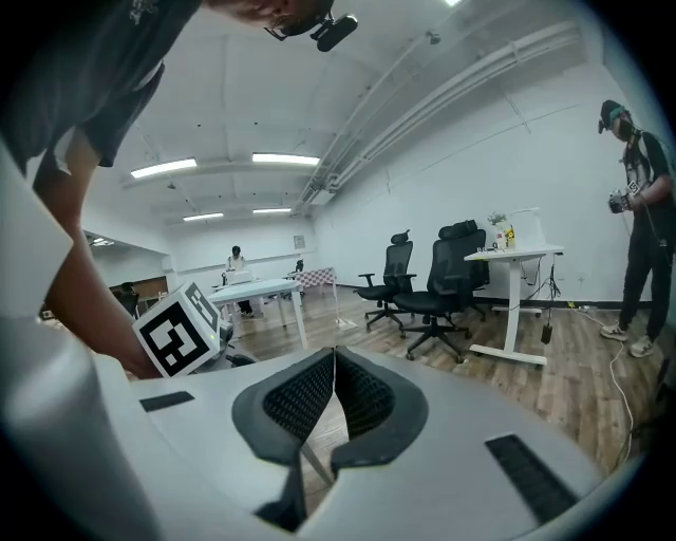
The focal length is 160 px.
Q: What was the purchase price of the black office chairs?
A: The photo cannot show that.
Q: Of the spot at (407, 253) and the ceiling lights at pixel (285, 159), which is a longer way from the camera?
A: The ceiling lights at pixel (285, 159).
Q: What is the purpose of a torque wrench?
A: A torque wrench is used to tighten a fastener to a specified torque.
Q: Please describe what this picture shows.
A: A fisheye view from a gripper with dark jaws shows a bright, white-walled room with a wood-look floor, black office chairs, white tables, and several people, one of whom is leaning in close beside a cube bearing black-and-white markers.
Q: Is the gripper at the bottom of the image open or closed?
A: Closed, or very nearly so.
